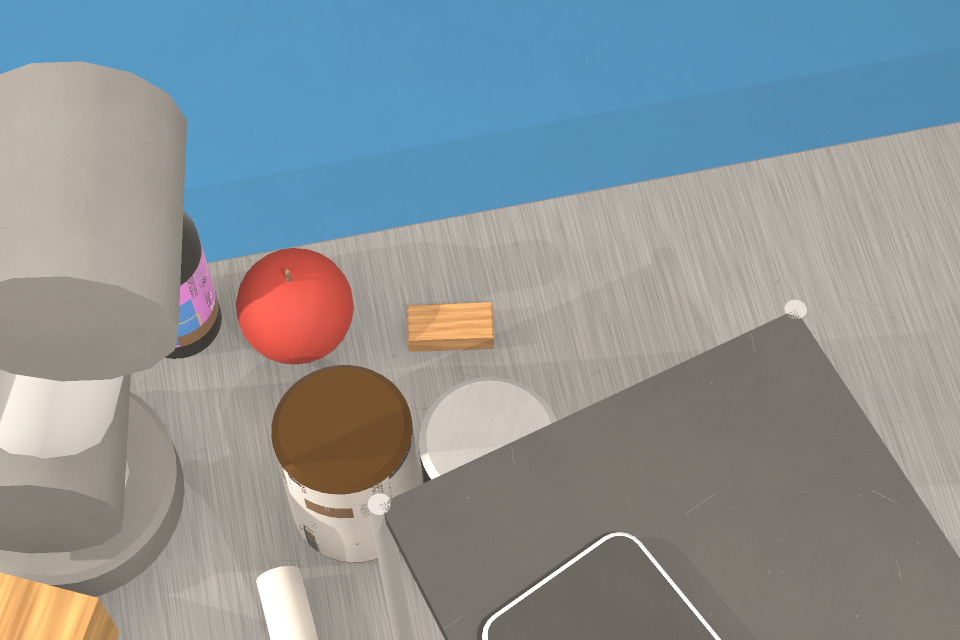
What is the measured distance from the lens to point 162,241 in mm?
770

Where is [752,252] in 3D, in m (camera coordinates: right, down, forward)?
(0.167, -0.041, 1.136)

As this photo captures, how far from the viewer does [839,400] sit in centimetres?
75.1

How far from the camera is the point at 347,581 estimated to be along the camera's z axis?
104.3 cm

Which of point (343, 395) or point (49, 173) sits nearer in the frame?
point (49, 173)

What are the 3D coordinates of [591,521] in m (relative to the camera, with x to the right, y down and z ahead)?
(0.044, 0.079, 0.729)

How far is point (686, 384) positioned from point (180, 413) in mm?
427

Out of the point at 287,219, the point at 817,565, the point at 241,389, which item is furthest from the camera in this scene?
the point at 287,219

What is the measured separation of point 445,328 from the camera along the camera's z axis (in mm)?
1097

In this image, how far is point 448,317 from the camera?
1.100 meters

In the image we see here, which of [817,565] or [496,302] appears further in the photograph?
[496,302]

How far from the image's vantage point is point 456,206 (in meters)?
2.027

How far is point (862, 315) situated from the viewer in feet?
3.656

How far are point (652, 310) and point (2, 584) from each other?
0.409 metres

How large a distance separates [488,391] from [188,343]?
216 mm

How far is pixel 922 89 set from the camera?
2.087 m

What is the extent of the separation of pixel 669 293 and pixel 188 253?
0.293 metres

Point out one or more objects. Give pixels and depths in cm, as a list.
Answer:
- can [343,455]: 95.9 cm
